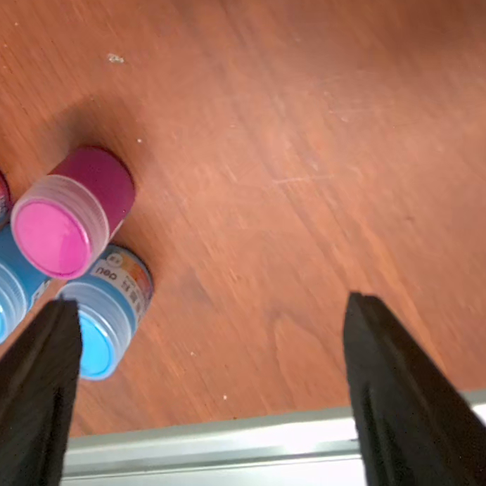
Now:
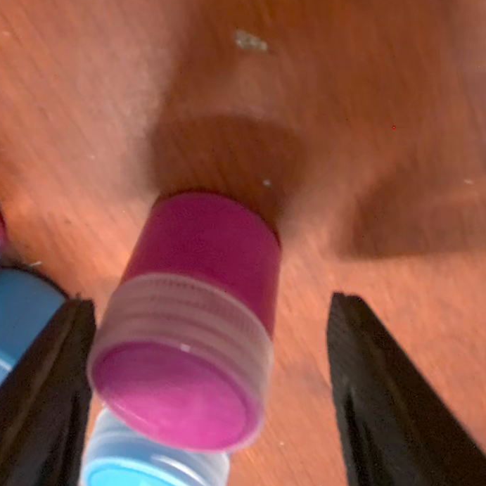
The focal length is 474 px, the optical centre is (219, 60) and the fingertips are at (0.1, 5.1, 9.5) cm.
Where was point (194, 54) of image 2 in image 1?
[90, 67]
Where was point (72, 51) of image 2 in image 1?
[35, 73]
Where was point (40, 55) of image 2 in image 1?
[21, 77]
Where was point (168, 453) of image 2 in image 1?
[94, 308]
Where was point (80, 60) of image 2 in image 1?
[39, 77]
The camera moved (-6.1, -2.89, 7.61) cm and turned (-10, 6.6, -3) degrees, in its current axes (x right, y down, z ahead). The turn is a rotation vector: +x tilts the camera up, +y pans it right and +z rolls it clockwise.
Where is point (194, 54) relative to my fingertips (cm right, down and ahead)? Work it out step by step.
In image 1: (90, 67)
Lens distortion: small
Corrected for the turn = (90, 67) rotated by (10, -6.6, 3) degrees = (29, -27)
Shift in x = 29 - 194 = -165 px
Pixels from centre = 29 - 219 = -190 px
Depth = (focal length · move right - pixels from centre · move ahead) / shift = (474 · (-6.1) - (-190) · 7.61) / (-165) = (-2891.4 - (-1445.9)) / (-165) = -1445.5 / (-165) = 8.8 cm
Right of the camera = (x - centre x) · depth / focal length = (194 - 219) · 8.8 / 474 = -0.5 cm
Down from the camera = (y - centre y) · depth / focal length = (54 - 60) · 8.8 / 474 = -0.1 cm
From the fingertips = (right, down, depth) - fingertips = (-0.5, -0.1, 8.8) - (0.1, 5.1, 9.5) = (-0.6, -5.2, -0.7) cm
Would closing now pinch that exact spot? no
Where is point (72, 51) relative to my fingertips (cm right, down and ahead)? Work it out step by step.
In image 1: (35, 73)
Lens distortion: small
Corrected for the turn = (35, 73) rotated by (10, -6.6, 3) degrees = (-32, -24)
Shift in x = -32 - 72 = -104 px
Pixels from centre = -32 - 219 = -251 px
Depth = (focal length · move right - pixels from centre · move ahead) / shift = (474 · (-6.1) - (-251) · 7.61) / (-104) = (-2891.4 - (-1910.11)) / (-104) = -981.29 / (-104) = 9.4 cm
Right of the camera = (x - centre x) · depth / focal length = (72 - 219) · 9.4 / 474 = -2.9 cm
Down from the camera = (y - centre y) · depth / focal length = (51 - 60) · 9.4 / 474 = -0.2 cm
From the fingertips = (right, down, depth) - fingertips = (-2.9, -0.2, 9.4) - (0.1, 5.1, 9.5) = (-3.0, -5.3, -0.1) cm
Would closing now pinch that exact spot? no
